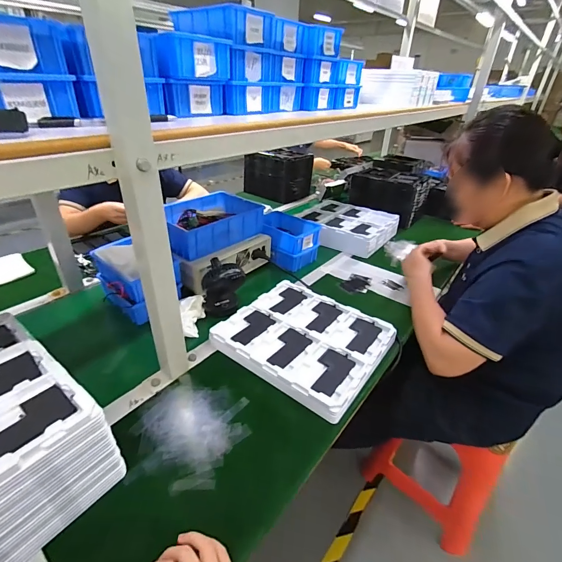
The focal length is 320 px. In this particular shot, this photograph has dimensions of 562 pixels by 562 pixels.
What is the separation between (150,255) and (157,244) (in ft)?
0.066

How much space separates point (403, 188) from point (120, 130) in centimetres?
102.8

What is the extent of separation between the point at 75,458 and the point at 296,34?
2.973 ft

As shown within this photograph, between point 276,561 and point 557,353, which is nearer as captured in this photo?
point 557,353

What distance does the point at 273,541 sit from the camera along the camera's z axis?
954 millimetres

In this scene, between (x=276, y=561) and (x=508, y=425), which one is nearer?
(x=508, y=425)

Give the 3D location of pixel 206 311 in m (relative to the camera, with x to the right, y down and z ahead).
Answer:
(-0.178, 0.074, 0.776)

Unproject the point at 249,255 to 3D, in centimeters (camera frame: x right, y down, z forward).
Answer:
(-9.0, -7.4, 92.7)

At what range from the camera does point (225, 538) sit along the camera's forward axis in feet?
1.336

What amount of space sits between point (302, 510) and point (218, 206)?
99.8 centimetres

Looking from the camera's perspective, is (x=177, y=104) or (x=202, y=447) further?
(x=177, y=104)

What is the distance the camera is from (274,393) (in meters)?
0.594

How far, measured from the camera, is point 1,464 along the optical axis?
0.342 m

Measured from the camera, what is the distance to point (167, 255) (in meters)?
0.503

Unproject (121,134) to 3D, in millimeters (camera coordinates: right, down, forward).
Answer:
(-201, -185, 407)

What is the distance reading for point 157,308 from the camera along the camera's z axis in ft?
1.740

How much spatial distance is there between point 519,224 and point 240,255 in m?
0.642

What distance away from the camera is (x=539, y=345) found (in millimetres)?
711

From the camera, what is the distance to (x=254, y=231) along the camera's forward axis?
941 millimetres

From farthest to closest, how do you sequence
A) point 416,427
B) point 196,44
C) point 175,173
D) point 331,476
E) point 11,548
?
point 175,173 > point 331,476 > point 416,427 > point 196,44 > point 11,548

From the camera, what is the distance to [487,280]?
0.598 m

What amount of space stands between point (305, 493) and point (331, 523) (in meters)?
0.117

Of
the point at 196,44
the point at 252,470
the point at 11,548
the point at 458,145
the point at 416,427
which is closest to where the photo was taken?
the point at 11,548
